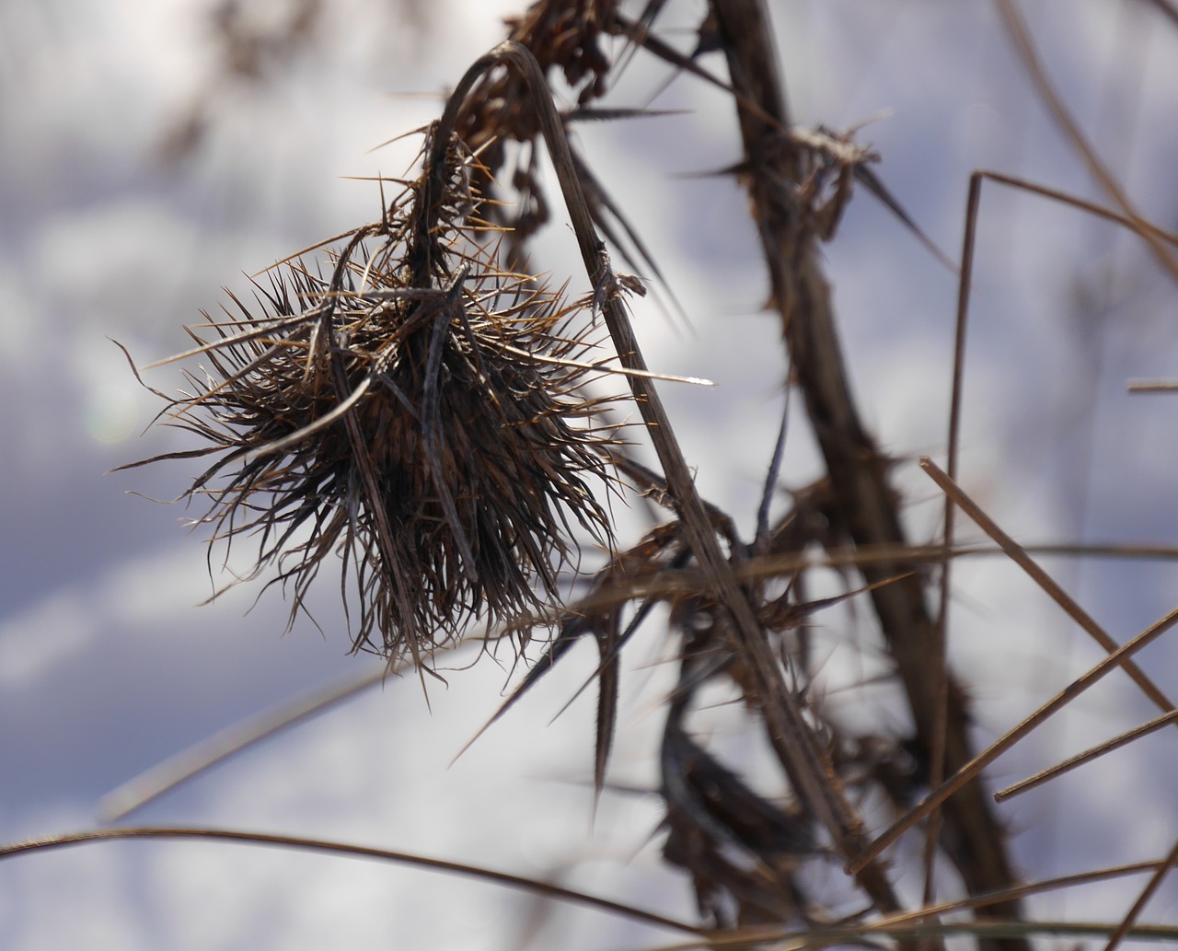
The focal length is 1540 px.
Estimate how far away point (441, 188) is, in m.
0.136
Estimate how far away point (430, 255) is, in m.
0.135
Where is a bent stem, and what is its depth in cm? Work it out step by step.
Position in the image: (675, 470)
Edges: (480, 58), (882, 906)
Apparent size = sqrt((882 - 480)^2 + (906 - 58)^2) = 938 px
Actual size: about 8.5 cm
Distance from the camera = focal length * actual size / apparent size = 1540 * 8.5 / 938 = 14.0 cm
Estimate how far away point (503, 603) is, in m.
0.139
